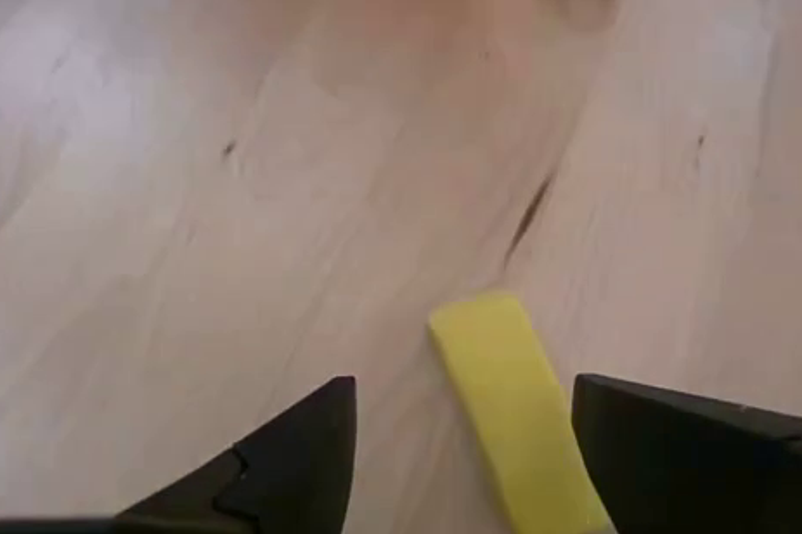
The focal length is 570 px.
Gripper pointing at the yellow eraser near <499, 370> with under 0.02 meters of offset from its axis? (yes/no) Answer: Yes
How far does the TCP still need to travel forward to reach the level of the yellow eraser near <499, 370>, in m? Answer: 0.020
